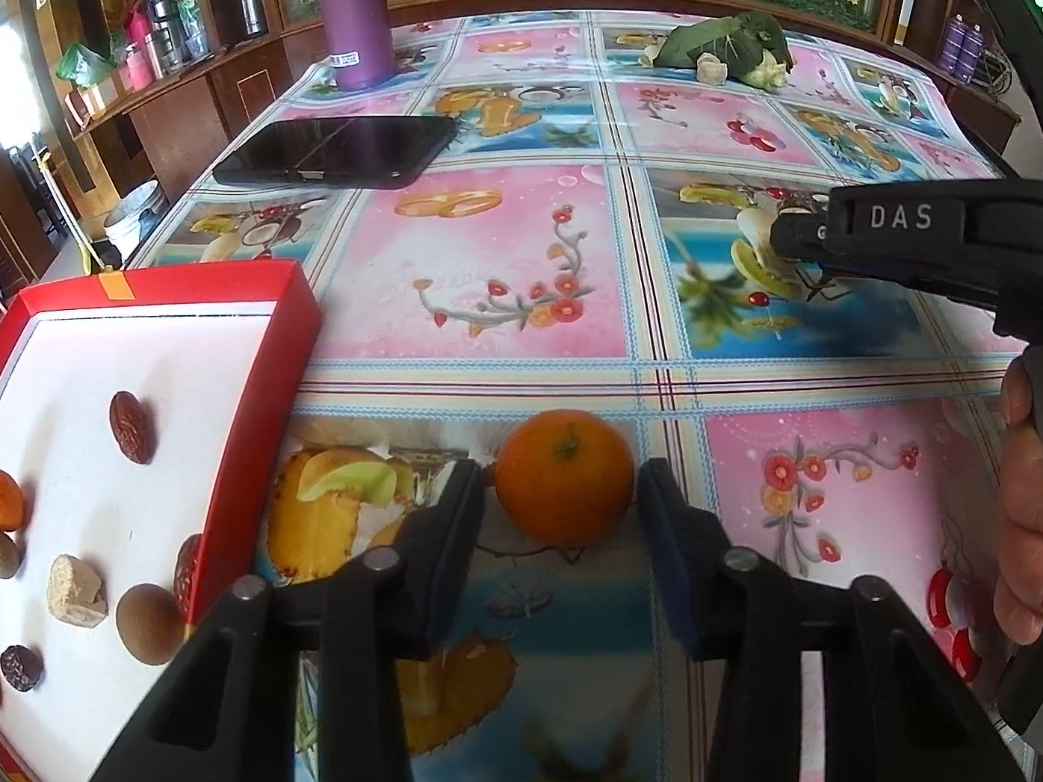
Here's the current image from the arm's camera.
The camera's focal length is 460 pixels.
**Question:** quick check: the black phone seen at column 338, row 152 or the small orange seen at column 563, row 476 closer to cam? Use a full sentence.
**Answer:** For the black phone seen at column 338, row 152 versus the small orange seen at column 563, row 476, closer to the camera is the small orange.

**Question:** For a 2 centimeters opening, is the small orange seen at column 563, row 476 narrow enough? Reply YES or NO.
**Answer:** NO

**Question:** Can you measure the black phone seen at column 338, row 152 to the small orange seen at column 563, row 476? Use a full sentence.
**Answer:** The distance of the black phone seen at column 338, row 152 from the small orange seen at column 563, row 476 is about 0.241 meters.

